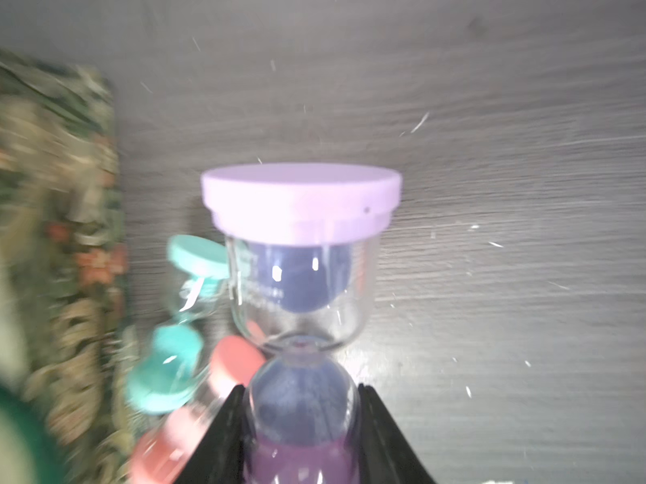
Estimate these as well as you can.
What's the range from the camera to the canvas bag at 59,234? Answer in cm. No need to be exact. Roughly 16 cm.
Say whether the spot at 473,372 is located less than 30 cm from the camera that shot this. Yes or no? Yes
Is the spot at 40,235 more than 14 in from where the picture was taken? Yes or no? No
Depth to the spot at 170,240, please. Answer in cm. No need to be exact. About 20 cm.
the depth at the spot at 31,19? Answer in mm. It's about 189 mm away.
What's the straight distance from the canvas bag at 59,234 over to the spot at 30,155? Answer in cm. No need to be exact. Straight line: 4 cm.
